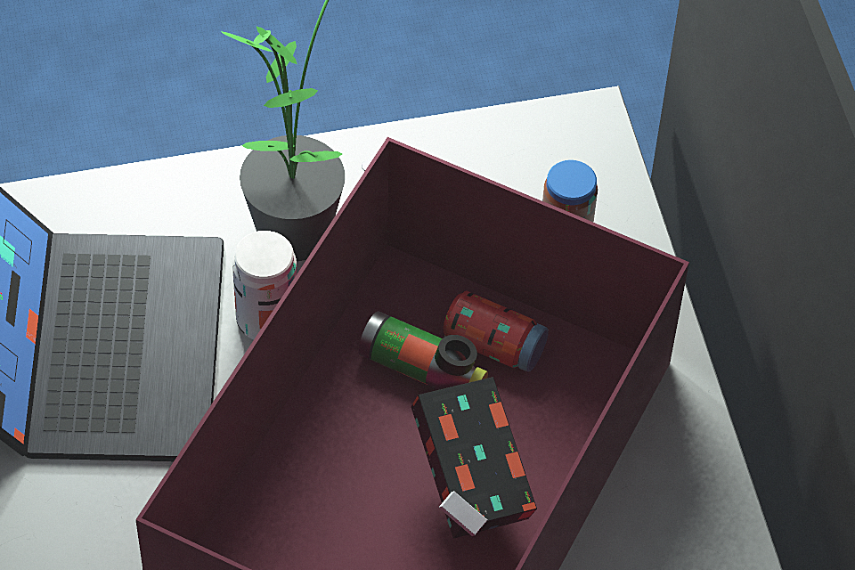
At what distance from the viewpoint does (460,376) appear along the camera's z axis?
3.101 meters

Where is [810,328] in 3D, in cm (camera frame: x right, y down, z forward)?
(45.0, 5.1, 298.6)

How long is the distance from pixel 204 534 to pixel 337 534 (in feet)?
0.516

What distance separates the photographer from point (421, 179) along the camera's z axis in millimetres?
3114

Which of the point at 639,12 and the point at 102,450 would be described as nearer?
the point at 102,450

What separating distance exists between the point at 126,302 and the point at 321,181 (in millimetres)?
289

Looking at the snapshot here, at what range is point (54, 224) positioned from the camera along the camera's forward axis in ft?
10.732

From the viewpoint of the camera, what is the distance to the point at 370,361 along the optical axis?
10.370 feet

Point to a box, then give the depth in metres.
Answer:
[474,452], 2.958 metres

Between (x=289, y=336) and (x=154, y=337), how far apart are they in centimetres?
22.3

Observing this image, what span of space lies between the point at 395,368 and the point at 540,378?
0.182 m

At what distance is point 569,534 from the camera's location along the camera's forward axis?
297.4cm

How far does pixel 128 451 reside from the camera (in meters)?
3.068

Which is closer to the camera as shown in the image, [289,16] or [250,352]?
[250,352]

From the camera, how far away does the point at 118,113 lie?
419.6 centimetres

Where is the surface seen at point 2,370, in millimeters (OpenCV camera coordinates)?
(-513, 104, 3063)

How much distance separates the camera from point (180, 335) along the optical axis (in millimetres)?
3165

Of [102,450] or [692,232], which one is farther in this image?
[692,232]
